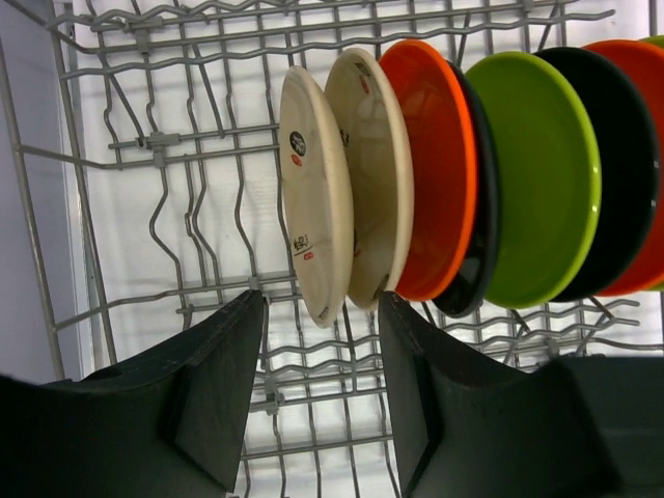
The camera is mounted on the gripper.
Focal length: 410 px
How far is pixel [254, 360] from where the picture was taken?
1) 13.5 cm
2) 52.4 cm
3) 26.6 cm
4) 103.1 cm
1

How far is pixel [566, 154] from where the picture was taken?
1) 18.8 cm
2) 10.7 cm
1

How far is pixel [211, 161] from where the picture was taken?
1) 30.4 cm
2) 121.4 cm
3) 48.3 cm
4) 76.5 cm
1

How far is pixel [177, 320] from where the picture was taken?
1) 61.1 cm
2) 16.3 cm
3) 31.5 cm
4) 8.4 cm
3

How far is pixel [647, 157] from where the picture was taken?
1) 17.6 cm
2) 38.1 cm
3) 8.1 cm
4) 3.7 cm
1

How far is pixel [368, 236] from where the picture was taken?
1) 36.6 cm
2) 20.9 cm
2

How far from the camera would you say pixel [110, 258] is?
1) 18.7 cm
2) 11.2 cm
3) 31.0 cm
3

